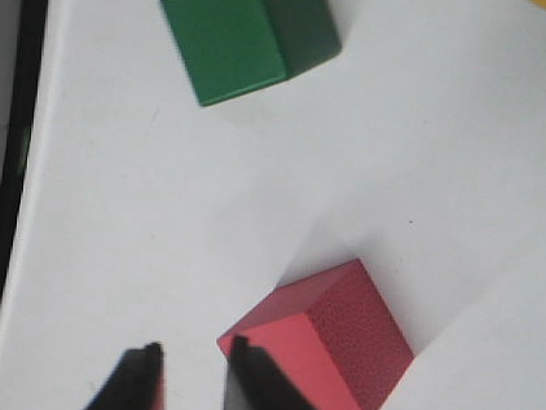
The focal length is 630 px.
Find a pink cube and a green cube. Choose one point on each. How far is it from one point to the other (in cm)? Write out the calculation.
Pink cube: at (327, 330), depth ≈ 28.5 cm
Green cube: at (254, 26), depth ≈ 24.7 cm
Offset in the image plane ≈ 12.9 cm
Depth offset = 28.5 - 24.7 = 3.8 cm
Distance = sqrt(offset in the image plane^2 + depth offset^2) = sqrt(12.9^2 + 3.8^2) = 13.4 cm
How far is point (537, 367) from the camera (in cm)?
28.5
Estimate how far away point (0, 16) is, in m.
0.366
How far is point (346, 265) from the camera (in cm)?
32.3
